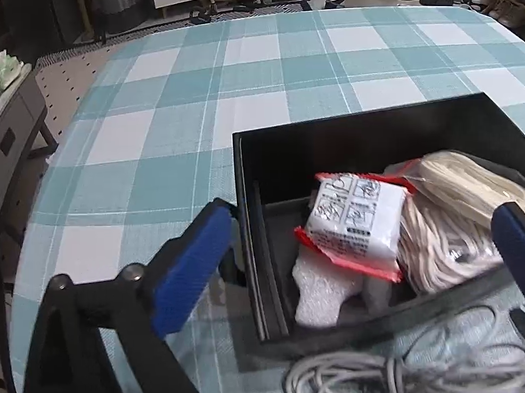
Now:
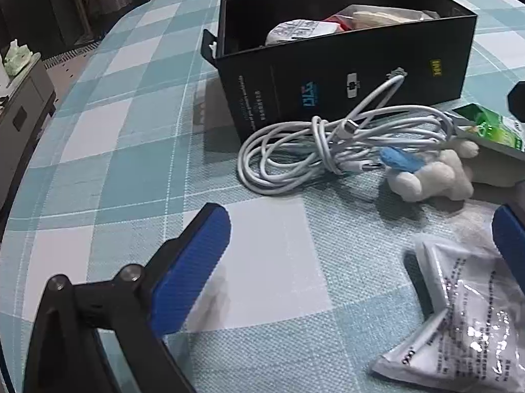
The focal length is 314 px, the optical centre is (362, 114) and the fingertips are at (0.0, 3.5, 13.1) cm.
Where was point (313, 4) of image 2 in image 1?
[366, 143]
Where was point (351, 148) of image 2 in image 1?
out of view
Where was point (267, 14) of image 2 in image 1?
[300, 152]
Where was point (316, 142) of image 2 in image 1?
[390, 390]
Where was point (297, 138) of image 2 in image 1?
[362, 373]
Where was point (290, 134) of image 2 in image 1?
[353, 372]
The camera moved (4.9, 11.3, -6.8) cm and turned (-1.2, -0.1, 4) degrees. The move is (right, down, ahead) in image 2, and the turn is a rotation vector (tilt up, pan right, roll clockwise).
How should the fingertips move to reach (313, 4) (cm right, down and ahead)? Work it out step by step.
Match in image 1: (366, 143)
Lens distortion: small
With the camera's turn undone = (366, 143) rotated by (1.2, 0.1, -4) degrees = (368, 136)
Parallax in y = 136 - 4 = 132 px
Pixels from centre = 136 - 114 = 22 px
Depth = (focal length · move down - pixels from centre · move ahead) / parallax = (314 · 11.3 - 22 · (-6.8)) / 132 = (3548.2 - (-149.6)) / 132 = 3697.8 / 132 = 28.0 cm
Right of the camera ≈ -4.6 cm
Down from the camera ≈ -10.3 cm
From the fingertips = (right, down, depth) - fingertips = (-4.6, -10.3, 28.0) - (0.0, 3.5, 13.1) = (-4.6, -13.8, 14.9) cm
Is that point where the fingertips would close? no
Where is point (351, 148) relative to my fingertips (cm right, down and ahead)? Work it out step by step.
Match in image 1: out of view, so can't triangulate
Depth by eye ≈ 16.6 cm
Right of the camera = (x - centre x) · depth / focal length = (351 - 362) · 16.6 / 314 = -0.6 cm
Down from the camera = (y - centre y) · depth / focal length = (148 - 114) · 16.6 / 314 = 1.8 cm
From the fingertips = (right, down, depth) - fingertips = (-0.6, 1.8, 16.6) - (0.0, 3.5, 13.1) = (-0.6, -1.7, 3.5) cm
Is that point where the fingertips would close? no
